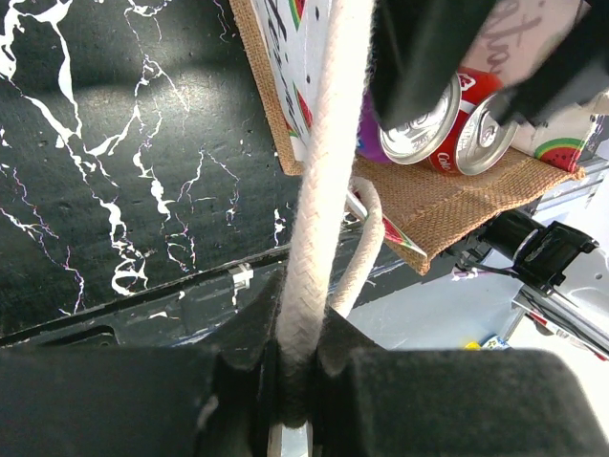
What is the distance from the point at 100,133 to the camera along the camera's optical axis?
0.228m

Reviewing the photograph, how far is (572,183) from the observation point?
2.058 ft

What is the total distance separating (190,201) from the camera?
286 millimetres

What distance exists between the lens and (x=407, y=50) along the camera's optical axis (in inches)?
3.69

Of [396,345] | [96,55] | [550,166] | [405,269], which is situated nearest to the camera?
[96,55]

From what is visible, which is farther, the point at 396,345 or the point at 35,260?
the point at 396,345

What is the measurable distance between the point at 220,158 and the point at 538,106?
217 millimetres

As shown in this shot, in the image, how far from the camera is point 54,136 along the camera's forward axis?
217mm

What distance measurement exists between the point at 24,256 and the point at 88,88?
0.400ft

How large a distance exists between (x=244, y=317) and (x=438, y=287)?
54.5 cm

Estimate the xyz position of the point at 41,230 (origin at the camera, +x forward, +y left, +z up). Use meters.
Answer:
(0.241, 0.173, -0.002)

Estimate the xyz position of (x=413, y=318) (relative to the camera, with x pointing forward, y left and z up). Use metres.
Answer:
(0.604, -0.175, -0.146)

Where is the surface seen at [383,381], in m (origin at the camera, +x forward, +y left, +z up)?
(0.032, -0.007, -0.013)

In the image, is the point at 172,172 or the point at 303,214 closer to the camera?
the point at 303,214

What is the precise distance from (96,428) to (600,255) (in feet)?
1.695

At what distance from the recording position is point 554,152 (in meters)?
0.234

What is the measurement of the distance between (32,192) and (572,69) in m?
0.271

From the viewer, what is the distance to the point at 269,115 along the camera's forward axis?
275 millimetres

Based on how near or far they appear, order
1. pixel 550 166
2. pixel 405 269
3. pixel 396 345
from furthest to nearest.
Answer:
pixel 396 345
pixel 405 269
pixel 550 166

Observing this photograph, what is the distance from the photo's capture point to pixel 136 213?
269 mm

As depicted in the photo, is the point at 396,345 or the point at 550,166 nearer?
the point at 550,166

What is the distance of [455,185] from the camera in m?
0.236

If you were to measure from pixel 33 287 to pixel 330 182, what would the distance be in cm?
27.7
